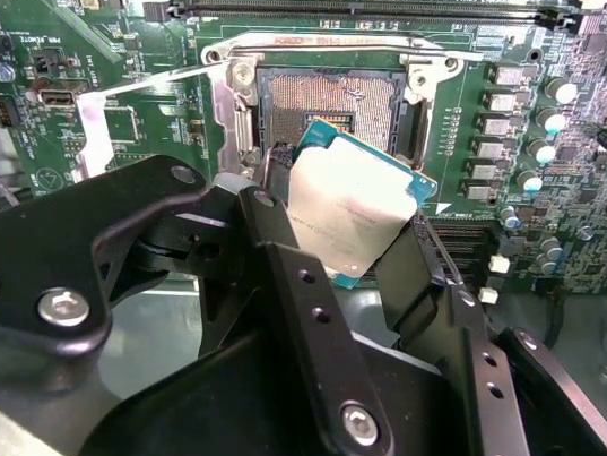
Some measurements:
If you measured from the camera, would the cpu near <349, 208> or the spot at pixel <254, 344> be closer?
spot at pixel <254, 344>
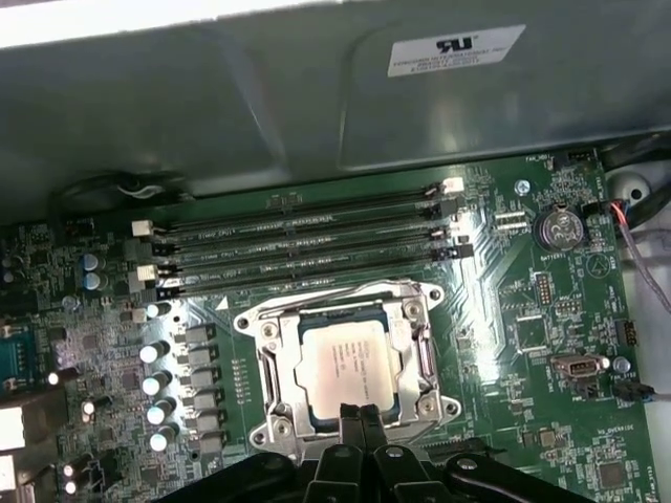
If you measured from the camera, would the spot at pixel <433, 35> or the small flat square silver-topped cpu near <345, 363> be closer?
spot at pixel <433, 35>
